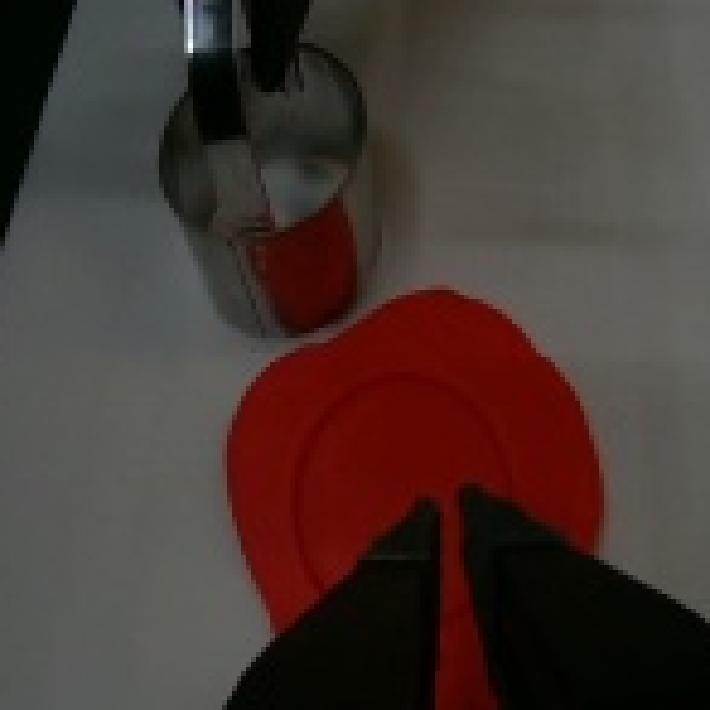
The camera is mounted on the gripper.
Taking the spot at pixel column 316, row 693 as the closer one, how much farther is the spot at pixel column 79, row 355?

14.5 centimeters

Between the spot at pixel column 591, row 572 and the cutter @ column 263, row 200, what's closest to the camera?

the spot at pixel column 591, row 572

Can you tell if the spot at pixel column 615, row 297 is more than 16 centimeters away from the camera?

yes

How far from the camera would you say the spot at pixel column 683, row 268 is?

21.8 centimeters

